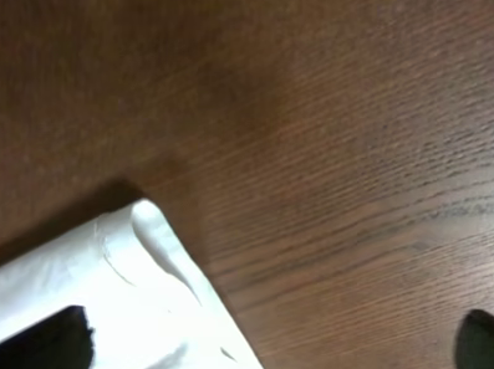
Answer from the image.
1. Tell me the along-axis distance from the gripper's tips to the white cloth at [176, 358]. Use centimeters. Answer in a sentence.
The axial distance from the jaws to the white cloth at [176, 358] is 6.9cm.
2. Which side would I find the white cloth at [176, 358] on relative to my fingers, left or right? Answer in a sentence.
To center on the white cloth at [176, 358], the arm must translate left.
3. How much should the hand move up or down, in its own frame, to line up with the white cloth at [176, 358] in centimeters? Answer in a sentence.
The gripper's vertical error to the white cloth at [176, 358], expressed in its own frame, is 8.8cm down.
